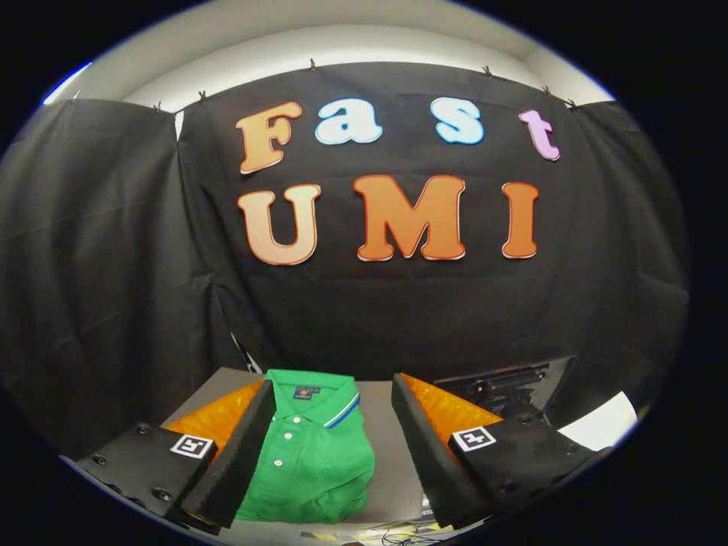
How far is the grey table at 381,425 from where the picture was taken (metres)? around 0.297 m
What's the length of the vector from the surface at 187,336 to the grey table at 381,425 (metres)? around 0.902 m
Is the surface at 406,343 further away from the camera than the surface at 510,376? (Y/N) Y
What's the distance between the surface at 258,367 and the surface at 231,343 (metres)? around 0.218 m
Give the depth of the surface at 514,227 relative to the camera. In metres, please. around 0.822 m
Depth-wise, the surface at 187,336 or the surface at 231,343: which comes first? the surface at 187,336
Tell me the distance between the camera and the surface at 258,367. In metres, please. around 1.109 m
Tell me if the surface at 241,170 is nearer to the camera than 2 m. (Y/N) Y
